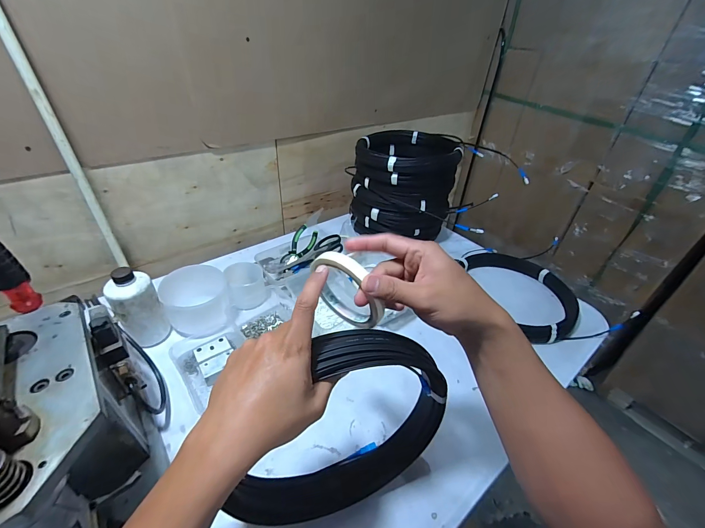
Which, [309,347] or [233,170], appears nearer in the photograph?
[309,347]

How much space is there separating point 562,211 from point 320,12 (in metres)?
1.091

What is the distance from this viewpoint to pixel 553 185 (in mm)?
1228

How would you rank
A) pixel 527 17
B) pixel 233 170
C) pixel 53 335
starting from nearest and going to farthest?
pixel 53 335
pixel 233 170
pixel 527 17

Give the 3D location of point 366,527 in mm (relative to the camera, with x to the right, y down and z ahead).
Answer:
(18, 340, 404)

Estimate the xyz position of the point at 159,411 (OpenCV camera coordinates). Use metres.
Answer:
(-0.300, 0.229, 0.488)

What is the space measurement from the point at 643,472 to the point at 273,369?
1.741m

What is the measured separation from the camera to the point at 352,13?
85.6 centimetres

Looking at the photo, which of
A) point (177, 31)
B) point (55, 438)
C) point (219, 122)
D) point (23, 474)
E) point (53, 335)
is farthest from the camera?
point (219, 122)

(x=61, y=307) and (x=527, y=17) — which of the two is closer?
(x=61, y=307)

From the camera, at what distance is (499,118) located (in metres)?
1.307

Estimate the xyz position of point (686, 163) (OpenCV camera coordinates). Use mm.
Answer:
(972, -294, 913)

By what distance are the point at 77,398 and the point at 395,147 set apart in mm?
915

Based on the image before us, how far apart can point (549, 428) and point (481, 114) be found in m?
1.396

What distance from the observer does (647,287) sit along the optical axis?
3.538 ft

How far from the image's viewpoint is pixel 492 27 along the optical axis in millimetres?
1183

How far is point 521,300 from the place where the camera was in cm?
79.2

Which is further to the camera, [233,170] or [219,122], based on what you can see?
[233,170]

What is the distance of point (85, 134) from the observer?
24.39 inches

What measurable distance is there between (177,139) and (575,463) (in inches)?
35.34

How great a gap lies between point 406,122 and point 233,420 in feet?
3.816

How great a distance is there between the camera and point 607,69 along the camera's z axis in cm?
97.8

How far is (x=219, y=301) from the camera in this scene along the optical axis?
64.4 centimetres
